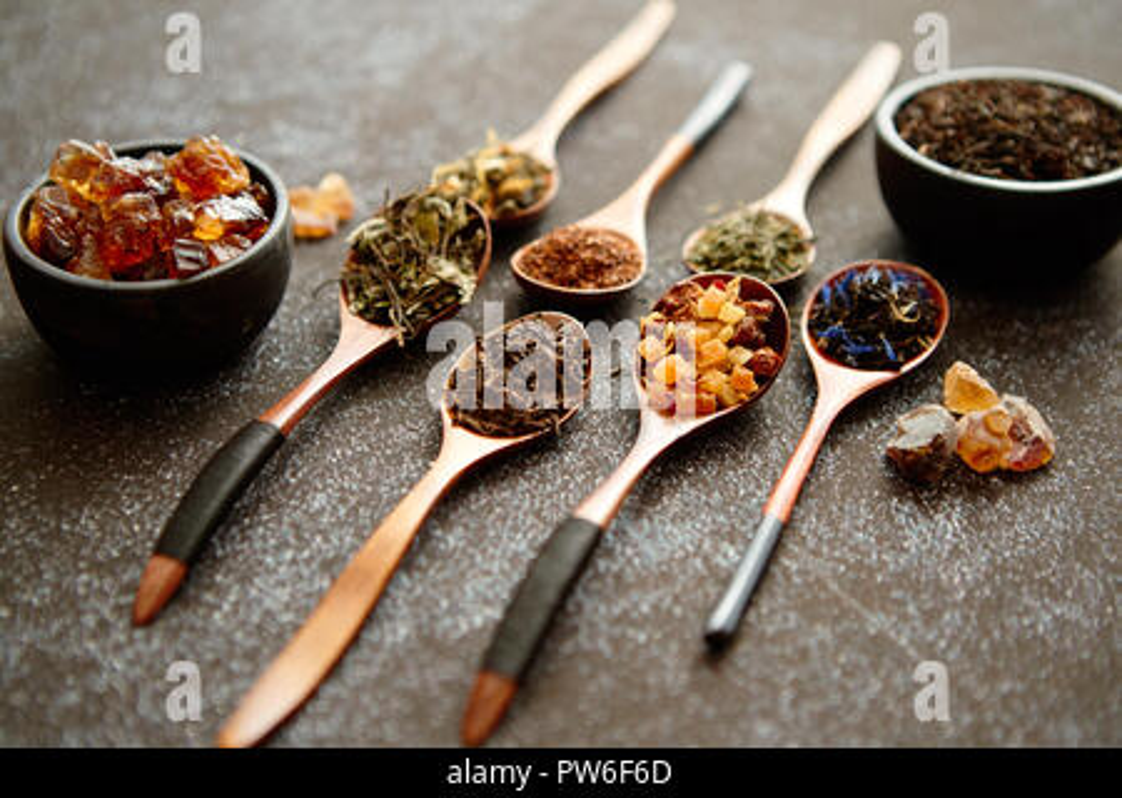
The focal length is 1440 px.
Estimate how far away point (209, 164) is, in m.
0.439
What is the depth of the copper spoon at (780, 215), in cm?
57.2
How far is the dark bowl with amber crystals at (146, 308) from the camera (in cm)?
42.3
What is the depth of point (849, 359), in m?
0.431
